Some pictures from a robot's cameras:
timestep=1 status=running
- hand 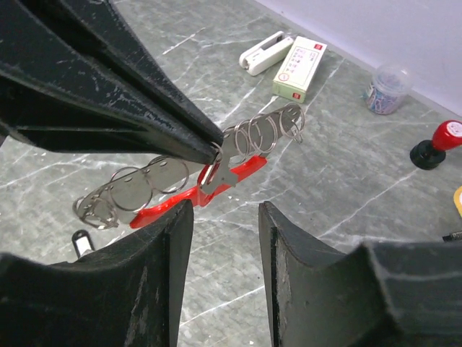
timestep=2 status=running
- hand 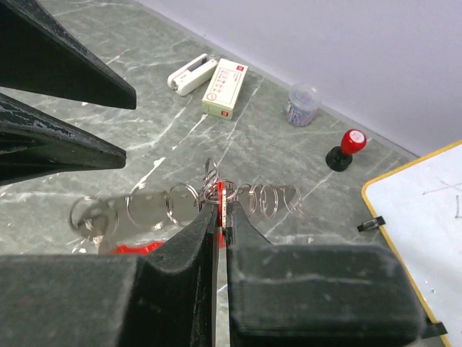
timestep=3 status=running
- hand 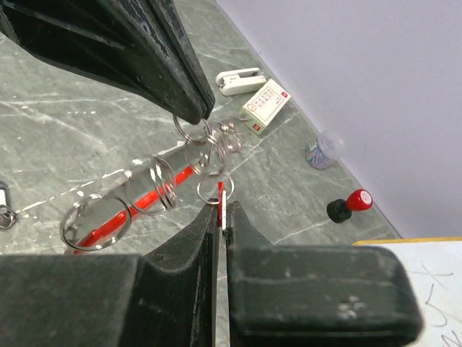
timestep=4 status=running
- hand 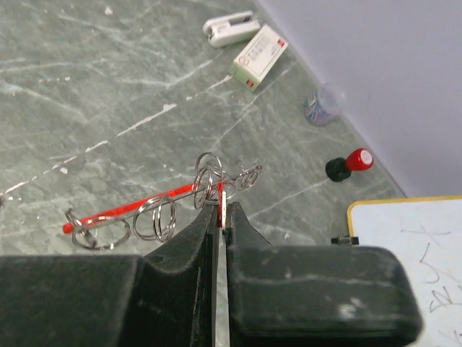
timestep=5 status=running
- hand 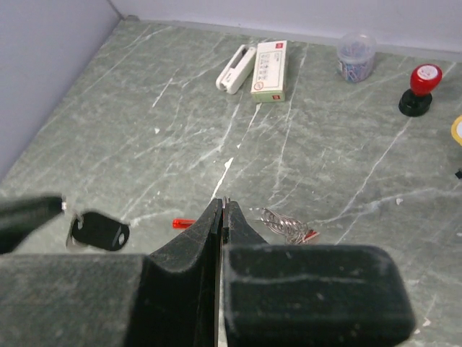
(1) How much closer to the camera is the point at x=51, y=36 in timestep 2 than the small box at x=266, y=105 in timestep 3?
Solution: 405 mm.
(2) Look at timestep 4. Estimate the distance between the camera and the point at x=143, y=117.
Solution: 402 mm.
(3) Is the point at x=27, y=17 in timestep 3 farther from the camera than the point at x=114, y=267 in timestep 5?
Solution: Yes.
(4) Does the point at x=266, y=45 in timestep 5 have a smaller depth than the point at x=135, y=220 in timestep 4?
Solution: No.
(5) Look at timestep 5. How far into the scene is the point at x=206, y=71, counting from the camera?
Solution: 593 mm.
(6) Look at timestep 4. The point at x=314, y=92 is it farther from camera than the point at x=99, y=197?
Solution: Yes.
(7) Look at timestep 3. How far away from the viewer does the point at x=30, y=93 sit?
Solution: 390 mm.
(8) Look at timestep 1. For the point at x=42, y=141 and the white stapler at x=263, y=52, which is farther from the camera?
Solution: The white stapler at x=263, y=52.
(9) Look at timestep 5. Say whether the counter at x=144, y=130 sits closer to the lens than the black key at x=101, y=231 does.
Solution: No.
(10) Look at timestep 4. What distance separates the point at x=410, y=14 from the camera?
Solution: 413 mm.
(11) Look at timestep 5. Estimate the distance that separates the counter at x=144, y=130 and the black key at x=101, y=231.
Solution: 425 mm.
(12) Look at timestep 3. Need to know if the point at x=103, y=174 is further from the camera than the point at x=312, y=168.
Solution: No.
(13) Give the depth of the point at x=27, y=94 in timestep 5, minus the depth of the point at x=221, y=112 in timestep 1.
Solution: 187 mm.
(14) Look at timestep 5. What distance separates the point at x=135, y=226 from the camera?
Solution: 491 mm.
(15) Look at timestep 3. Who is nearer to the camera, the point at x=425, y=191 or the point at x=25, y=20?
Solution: The point at x=25, y=20.
